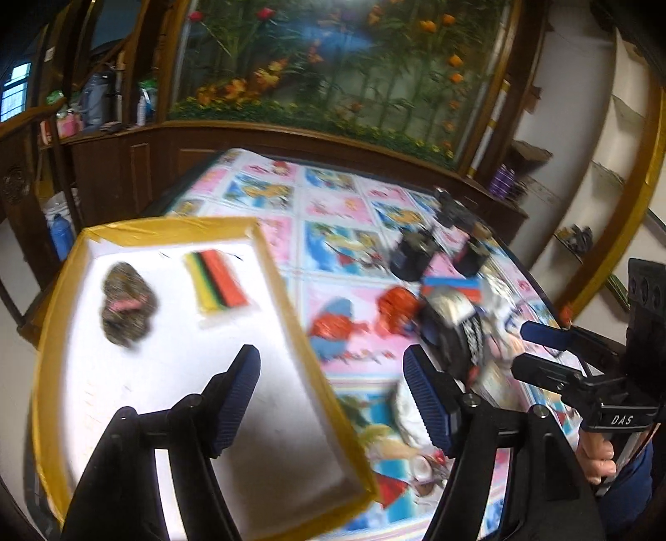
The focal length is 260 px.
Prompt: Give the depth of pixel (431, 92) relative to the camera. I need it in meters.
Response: 1.11

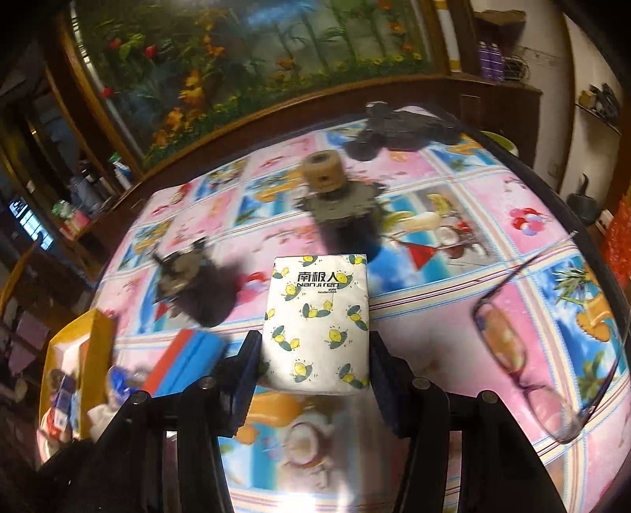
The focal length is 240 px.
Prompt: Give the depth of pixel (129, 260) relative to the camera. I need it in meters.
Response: 0.39

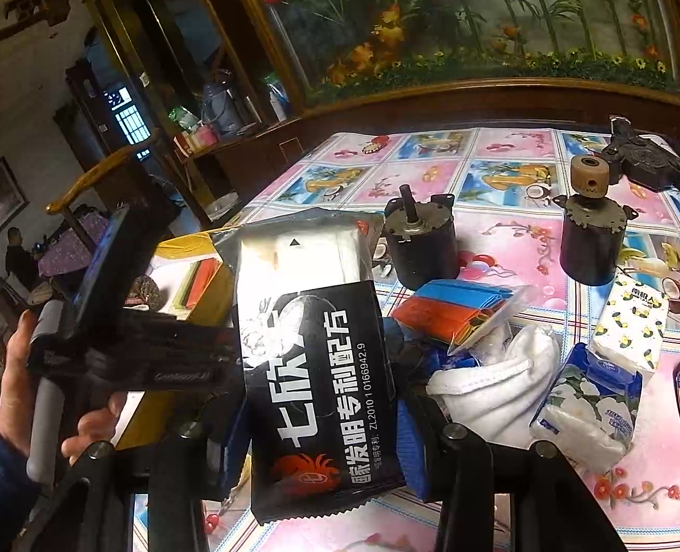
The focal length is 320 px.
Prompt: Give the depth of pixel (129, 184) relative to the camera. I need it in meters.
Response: 0.84

